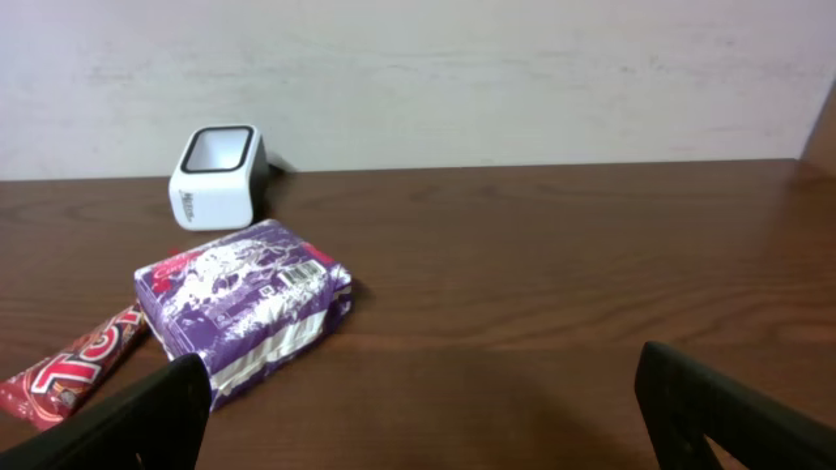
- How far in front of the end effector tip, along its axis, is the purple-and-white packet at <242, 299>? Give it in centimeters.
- 16.4 centimeters
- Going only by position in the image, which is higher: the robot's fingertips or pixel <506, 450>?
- The robot's fingertips
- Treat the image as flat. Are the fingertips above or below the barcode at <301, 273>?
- Below
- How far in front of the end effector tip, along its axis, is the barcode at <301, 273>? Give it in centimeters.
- 19.4 centimeters
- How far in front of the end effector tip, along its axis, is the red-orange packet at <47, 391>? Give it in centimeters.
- 12.8 centimeters
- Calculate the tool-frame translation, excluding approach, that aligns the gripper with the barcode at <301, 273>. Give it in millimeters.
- Left by 83 millimeters, down by 82 millimeters
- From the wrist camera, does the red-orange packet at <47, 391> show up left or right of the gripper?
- Left
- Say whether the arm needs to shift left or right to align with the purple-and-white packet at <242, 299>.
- Left
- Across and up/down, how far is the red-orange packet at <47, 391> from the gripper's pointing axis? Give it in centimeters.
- Left by 23.4 centimeters, down by 13.2 centimeters
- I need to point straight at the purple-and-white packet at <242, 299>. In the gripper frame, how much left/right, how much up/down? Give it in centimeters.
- Left by 11.5 centimeters, down by 8.6 centimeters
